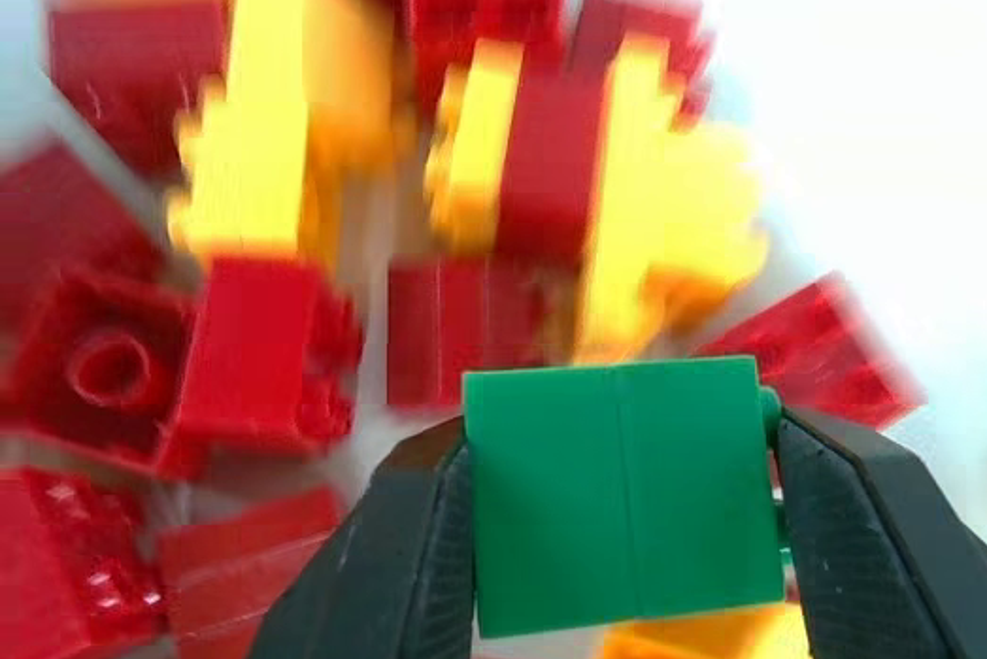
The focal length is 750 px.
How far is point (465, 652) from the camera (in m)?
0.08
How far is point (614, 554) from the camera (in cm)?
9.1
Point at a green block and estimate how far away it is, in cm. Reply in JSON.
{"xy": [625, 488], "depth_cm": 9.2}
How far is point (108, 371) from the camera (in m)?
0.11
